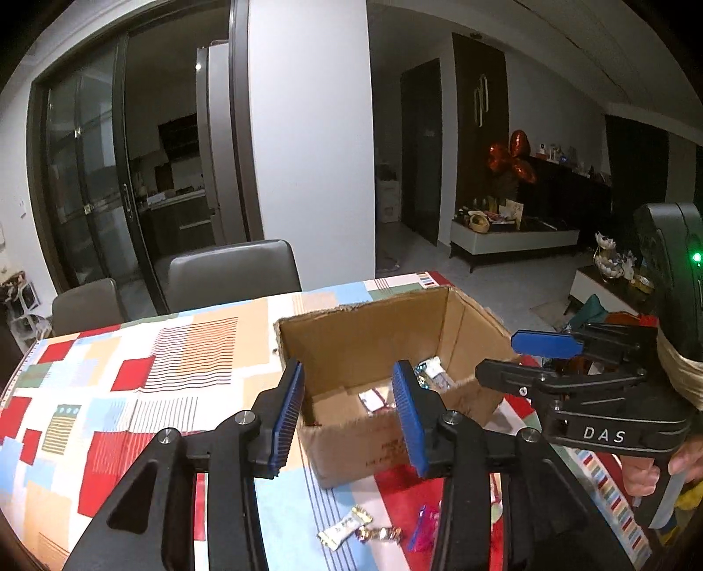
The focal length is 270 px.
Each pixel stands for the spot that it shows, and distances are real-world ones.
<question>Kindly provide the distance between the spot at pixel column 451, row 340 and the spot at pixel column 168, row 197.</question>
<answer>349.8 centimetres</answer>
<question>Is the spot at pixel column 340, row 110 located more distant from the camera compared to the spot at pixel column 248, row 368? Yes or no?</question>
<answer>yes</answer>
<question>Please tell me the depth of the spot at pixel column 158, row 118 as seen from the camera.</question>
<answer>211.2 centimetres</answer>
<question>What's the distance from my viewpoint to the spot at pixel column 451, row 340?</question>
<answer>36.3 centimetres</answer>
<question>please estimate depth for the spot at pixel column 168, row 197</question>
<answer>261.2 centimetres</answer>
<question>Does the spot at pixel column 245, row 141 or the spot at pixel column 354, row 201 sit farther from the camera?</question>
<answer>the spot at pixel column 354, row 201</answer>
<question>From the spot at pixel column 248, row 368, how far is the spot at pixel column 354, row 201?</question>
<answer>111.5 centimetres</answer>
